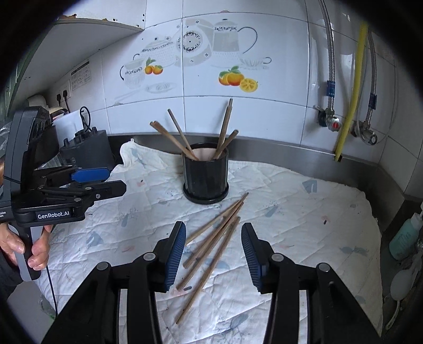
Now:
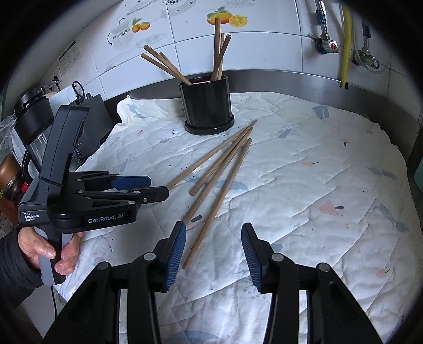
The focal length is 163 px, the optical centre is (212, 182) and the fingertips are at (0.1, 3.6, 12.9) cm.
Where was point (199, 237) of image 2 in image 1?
[189, 303]
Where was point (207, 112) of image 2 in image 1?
[205, 184]
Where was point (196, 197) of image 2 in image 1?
[188, 271]
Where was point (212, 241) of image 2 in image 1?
[198, 307]
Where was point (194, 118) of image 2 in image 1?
[192, 187]
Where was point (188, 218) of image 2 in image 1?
[181, 287]
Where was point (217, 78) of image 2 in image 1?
[218, 157]
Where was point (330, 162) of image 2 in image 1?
[305, 244]
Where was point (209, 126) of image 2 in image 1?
[205, 196]
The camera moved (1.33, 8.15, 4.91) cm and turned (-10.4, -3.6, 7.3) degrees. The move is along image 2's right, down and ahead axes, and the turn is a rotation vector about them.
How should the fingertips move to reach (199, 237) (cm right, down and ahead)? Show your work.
Match in image 1: (189, 303)
Lens distortion: too large to triangulate
Depth by eye: about 16.5 cm
Right of the camera: about -1.4 cm
Down from the camera: about 5.8 cm
Offset = (right, down, depth) - fingertips = (-1.4, 5.8, 16.5) - (0.1, 3.6, 12.9) = (-1.5, 2.2, 3.6) cm
Between the fingers? no
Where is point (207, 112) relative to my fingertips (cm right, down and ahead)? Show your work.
Match in image 1: (205, 184)
Lens distortion: too large to triangulate
Depth by eye: about 29.6 cm
Right of the camera: about -1.0 cm
Down from the camera: about -13.6 cm
Offset = (right, down, depth) - fingertips = (-1.0, -13.6, 29.6) - (0.1, 3.6, 12.9) = (-1.1, -17.2, 16.7) cm
Between the fingers? no
